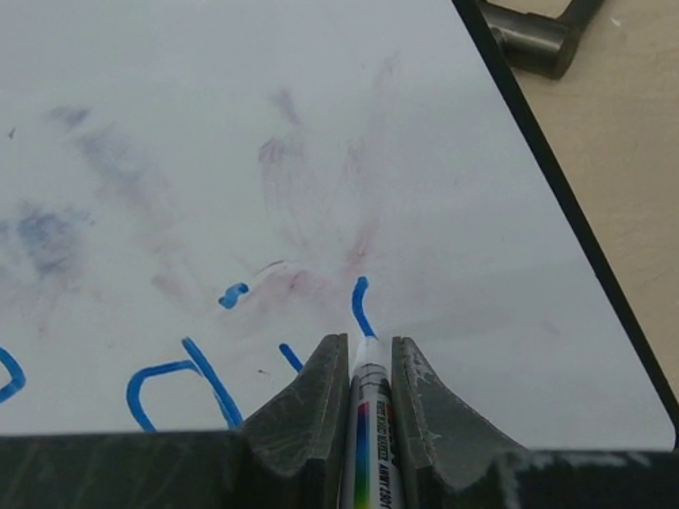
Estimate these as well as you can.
How far back from the lens is the spot at pixel [179, 80]? Give it in centimeters. Roughly 14.6 cm.
How far back from the lens is the spot at pixel [629, 345]? Give it in centimeters. Roughly 20.1 cm.
How far back from the lens is the spot at pixel [487, 127]? Give it in centimeters. Roughly 16.3 cm.
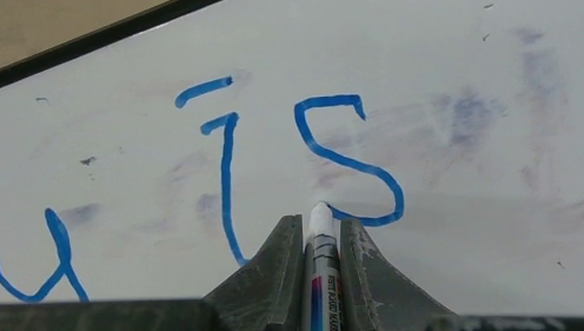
How far back from the lens is the spot at pixel [81, 27]? Give it in centimeters. Roughly 56.0 cm.
How far back from the lens is the spot at pixel [476, 117]? Give it in centimeters. Roughly 16.5 cm.
How far back from the lens is the spot at pixel [482, 232]? Give it in centimeters. Roughly 18.3 cm.
